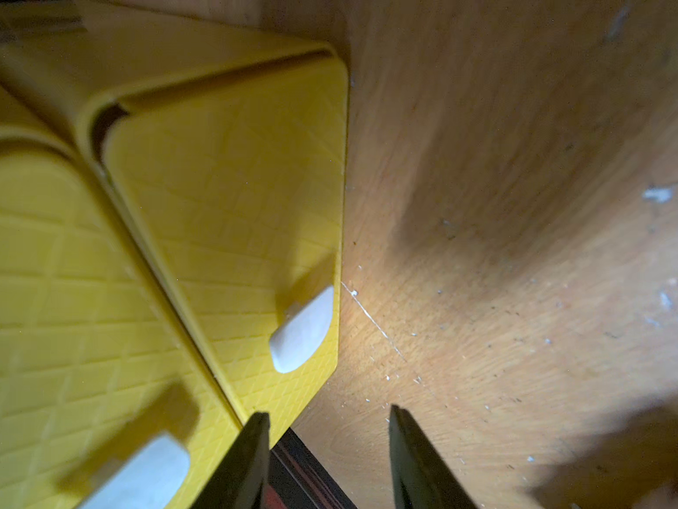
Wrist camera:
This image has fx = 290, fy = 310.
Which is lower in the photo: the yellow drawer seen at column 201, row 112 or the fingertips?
the fingertips
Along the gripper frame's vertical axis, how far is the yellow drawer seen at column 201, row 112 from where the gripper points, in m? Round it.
0.09 m up
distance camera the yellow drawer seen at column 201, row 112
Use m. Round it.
0.06 m
